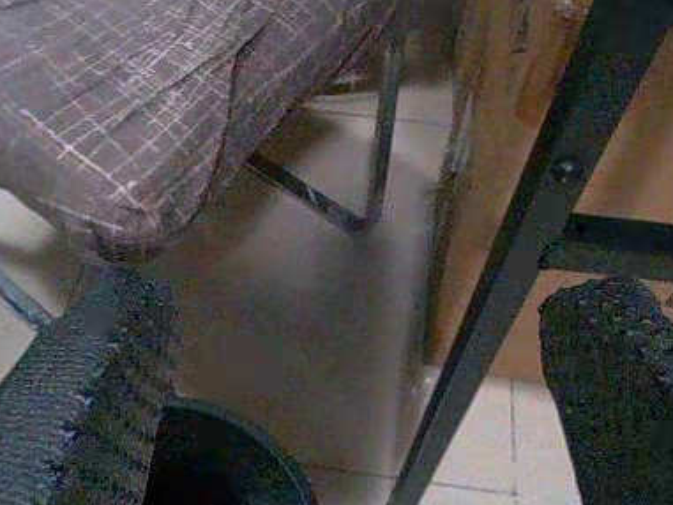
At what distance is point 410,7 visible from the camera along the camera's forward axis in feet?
1.954

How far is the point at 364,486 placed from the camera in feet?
2.405

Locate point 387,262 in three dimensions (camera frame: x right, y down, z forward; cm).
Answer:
(6.1, 1.2, 88.4)

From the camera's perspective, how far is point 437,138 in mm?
992

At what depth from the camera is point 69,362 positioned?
0.233 feet

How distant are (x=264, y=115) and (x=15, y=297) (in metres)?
0.458

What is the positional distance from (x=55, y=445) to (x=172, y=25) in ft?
1.523

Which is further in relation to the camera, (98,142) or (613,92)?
(98,142)

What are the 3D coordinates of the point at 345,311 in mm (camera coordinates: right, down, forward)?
(9, 70, 848)

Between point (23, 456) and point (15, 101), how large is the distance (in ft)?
1.423

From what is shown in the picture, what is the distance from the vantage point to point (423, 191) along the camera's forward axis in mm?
942

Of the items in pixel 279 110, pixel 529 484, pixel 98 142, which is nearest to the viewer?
pixel 98 142

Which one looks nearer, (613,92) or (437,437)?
(613,92)

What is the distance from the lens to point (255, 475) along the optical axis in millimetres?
567

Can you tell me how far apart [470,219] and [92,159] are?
1.102 feet

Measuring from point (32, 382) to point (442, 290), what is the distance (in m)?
0.679

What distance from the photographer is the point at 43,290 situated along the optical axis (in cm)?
81.5

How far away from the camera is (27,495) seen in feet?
0.188

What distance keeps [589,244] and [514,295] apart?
0.192 ft

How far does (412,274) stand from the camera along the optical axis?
877 mm

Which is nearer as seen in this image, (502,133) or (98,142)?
(98,142)

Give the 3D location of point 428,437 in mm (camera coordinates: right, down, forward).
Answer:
(71, 144, 561)

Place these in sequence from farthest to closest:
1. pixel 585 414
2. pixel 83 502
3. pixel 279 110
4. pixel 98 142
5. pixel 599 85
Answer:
pixel 279 110, pixel 98 142, pixel 599 85, pixel 585 414, pixel 83 502
